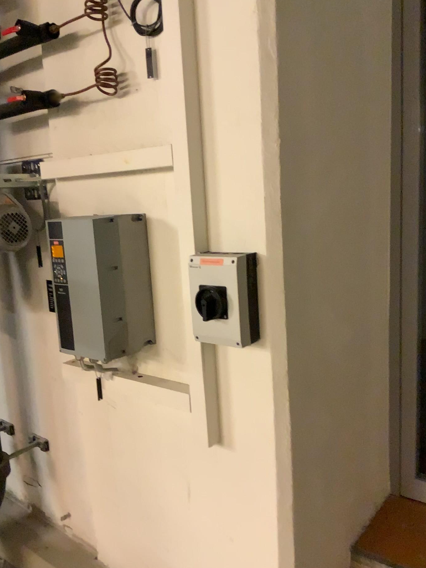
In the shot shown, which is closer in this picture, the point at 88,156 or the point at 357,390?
the point at 88,156

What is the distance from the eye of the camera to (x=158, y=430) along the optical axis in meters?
1.63

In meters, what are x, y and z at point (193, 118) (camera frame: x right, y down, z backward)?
(-0.05, -0.43, -1.27)

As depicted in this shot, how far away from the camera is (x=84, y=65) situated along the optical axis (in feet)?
5.11

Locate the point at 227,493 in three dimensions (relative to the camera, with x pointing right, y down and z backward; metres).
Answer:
(0.05, 0.63, -1.49)

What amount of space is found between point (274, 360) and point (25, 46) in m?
1.22

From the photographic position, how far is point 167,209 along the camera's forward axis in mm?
1424

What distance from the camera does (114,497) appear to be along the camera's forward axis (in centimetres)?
186

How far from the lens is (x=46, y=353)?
2.07 m

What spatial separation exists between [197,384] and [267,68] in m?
0.89

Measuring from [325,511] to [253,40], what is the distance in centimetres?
139

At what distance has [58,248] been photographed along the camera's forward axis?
1.95m

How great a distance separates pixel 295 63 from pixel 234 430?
102 centimetres

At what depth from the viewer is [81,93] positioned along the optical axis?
5.19ft

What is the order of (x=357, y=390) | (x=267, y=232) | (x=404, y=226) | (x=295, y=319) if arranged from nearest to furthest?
(x=267, y=232) → (x=295, y=319) → (x=357, y=390) → (x=404, y=226)

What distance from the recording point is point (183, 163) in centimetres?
129

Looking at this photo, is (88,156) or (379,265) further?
(379,265)

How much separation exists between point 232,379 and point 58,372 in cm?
95

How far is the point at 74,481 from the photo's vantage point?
2095 mm

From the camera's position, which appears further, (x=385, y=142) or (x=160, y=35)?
(x=385, y=142)

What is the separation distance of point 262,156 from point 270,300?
0.36 m

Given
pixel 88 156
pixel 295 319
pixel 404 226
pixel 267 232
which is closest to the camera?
pixel 267 232

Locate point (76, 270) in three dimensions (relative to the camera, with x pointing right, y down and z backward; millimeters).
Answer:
(-395, -41, -1428)
